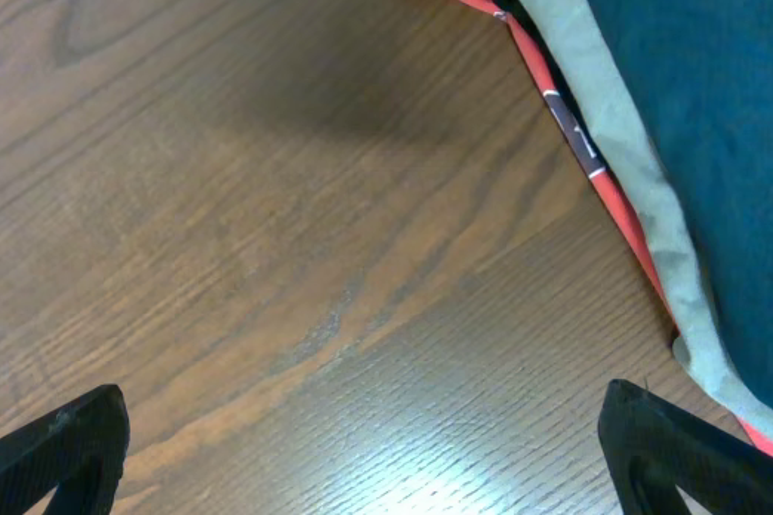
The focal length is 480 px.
- In gripper terms, how much left/right and up/down until the tool tip points at the navy garment at (735,145)? A rough figure will do.
- 0.15m to the right, 0.03m up
- How much does the wrist need to advance for the fingertips to be even with the navy garment at (735,145)? A rough figure will do.
- Approx. 0.12m
